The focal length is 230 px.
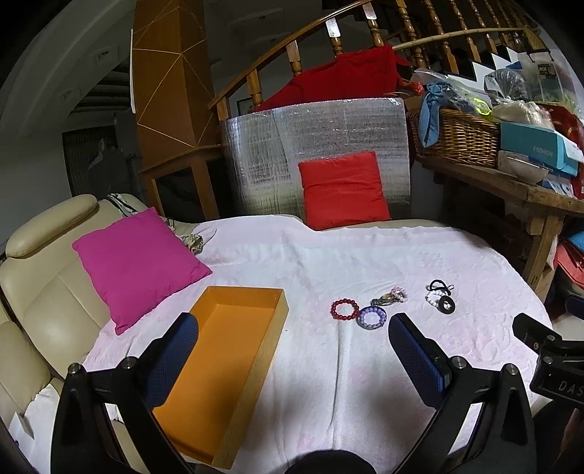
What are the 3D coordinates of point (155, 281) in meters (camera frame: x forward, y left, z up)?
(0.601, 0.423, -0.097)

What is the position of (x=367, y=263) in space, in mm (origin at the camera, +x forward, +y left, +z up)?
(611, -215, -37)

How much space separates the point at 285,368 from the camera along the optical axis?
1.190 feet

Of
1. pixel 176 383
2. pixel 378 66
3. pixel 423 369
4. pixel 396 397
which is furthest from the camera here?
pixel 378 66

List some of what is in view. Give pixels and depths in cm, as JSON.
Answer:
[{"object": "orange box", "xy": [234, 350], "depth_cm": 41.1}]

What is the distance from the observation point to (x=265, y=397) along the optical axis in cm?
31.4

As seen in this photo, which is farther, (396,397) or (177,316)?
(177,316)

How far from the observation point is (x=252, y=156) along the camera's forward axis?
45.80 inches

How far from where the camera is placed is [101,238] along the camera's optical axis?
0.56m

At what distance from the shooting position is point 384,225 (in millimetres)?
889

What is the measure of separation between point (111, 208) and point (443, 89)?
1.51 metres

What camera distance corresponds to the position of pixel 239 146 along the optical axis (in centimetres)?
113.8

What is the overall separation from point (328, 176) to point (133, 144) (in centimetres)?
482.8

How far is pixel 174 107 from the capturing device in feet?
2.84

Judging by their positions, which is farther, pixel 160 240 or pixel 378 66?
pixel 378 66

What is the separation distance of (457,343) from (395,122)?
1077mm

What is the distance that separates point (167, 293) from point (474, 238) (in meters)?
1.08

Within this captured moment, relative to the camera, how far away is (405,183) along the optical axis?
43.20 inches
